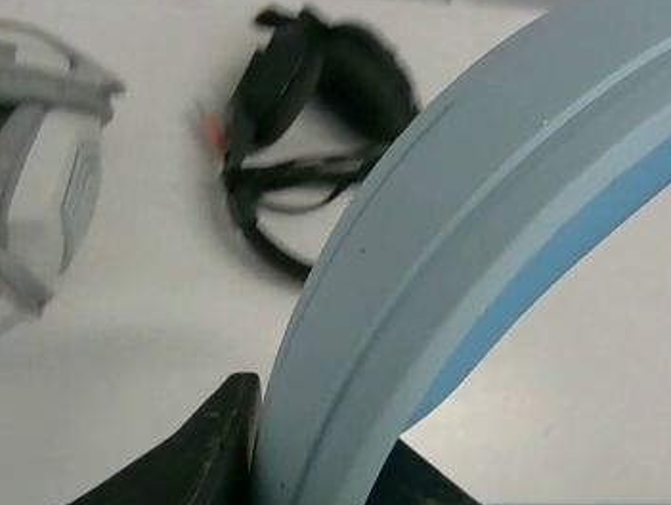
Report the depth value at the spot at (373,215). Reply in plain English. I'd say 9.8 centimeters.
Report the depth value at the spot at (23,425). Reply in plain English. I'd say 47.1 centimeters.
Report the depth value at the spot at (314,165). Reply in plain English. I'd say 55.6 centimeters.
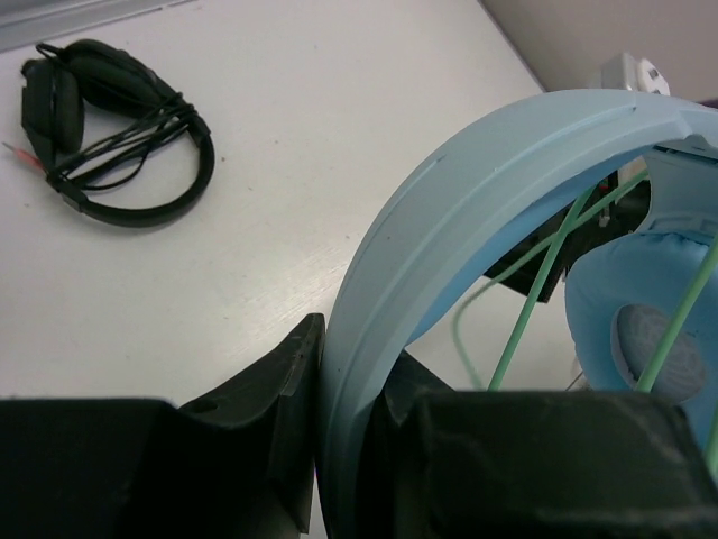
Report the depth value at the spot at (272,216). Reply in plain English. I'd say 51.4 centimeters.
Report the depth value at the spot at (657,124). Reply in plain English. I'd say 8.8 centimeters.
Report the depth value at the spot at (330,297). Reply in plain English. I'd say 51.1 centimeters.
